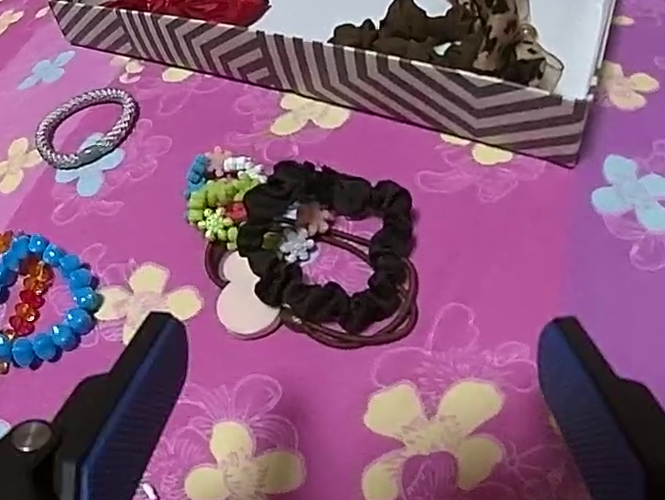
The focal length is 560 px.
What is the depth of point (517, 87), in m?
0.20
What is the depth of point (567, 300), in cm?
18.3
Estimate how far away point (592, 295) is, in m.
0.18
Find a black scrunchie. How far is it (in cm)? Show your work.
Location: (349, 197)
Opposite edges: (238, 228), (406, 264)
Apparent span = sqrt((406 - 238)^2 + (264 - 228)^2) = 172 px
Actual span ≈ 5.9 cm
Distance = focal length * actual span / apparent span = 560 * 5.9 / 172 = 19.2 cm
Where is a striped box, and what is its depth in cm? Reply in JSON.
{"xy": [472, 106], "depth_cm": 22.1}
